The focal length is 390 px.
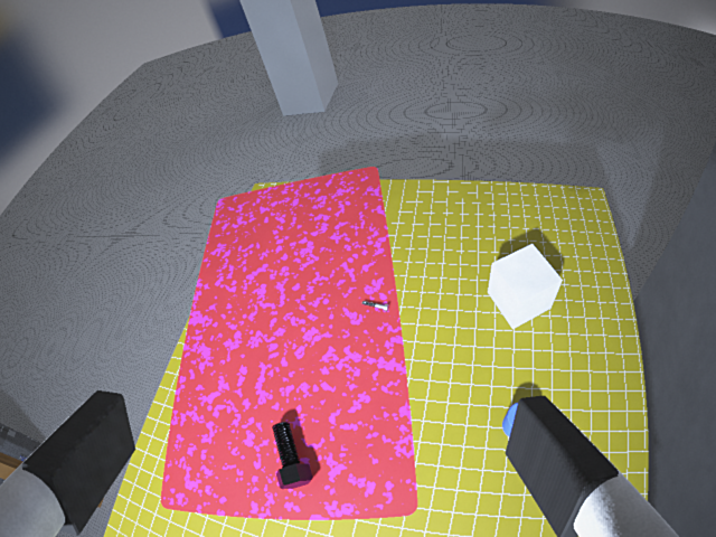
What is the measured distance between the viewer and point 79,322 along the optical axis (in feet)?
5.860

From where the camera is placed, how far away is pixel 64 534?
1063 mm

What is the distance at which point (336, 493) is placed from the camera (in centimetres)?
34.6

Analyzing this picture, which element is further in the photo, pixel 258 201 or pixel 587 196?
pixel 258 201

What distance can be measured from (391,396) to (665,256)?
1.977ft

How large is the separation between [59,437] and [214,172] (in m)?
2.533

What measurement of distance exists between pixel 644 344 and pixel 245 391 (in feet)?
2.480

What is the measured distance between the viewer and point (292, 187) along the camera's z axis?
2.110 feet

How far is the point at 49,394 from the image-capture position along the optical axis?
4.991 feet

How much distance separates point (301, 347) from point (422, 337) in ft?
0.466

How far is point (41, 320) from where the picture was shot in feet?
6.112

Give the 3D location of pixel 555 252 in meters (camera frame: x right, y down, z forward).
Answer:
(0.259, -0.021, 0.471)

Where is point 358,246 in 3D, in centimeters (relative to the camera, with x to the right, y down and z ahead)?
(0.1, -3.0, 53.6)

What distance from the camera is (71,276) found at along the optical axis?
204.7 cm

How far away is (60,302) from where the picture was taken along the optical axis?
6.303 feet

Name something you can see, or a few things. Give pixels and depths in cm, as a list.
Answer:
- bolt (290, 459): 35.3 cm
- cube (523, 285): 38.8 cm

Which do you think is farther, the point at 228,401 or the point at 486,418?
the point at 228,401

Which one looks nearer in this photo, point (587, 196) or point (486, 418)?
point (486, 418)
